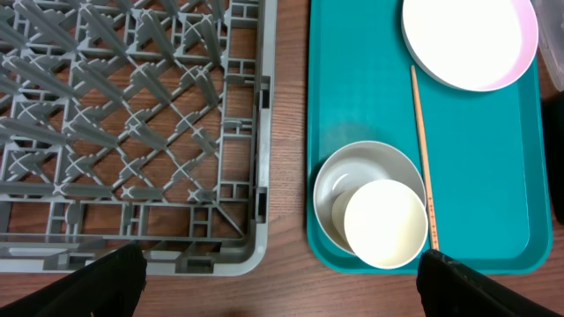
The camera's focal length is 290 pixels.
**Sideways bump of the white cup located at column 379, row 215 with the gripper: trailing edge is right or left, camera view?**
left

**Which direction, left or right, would you tug the white cup to get it farther from the middle of the image?**
right

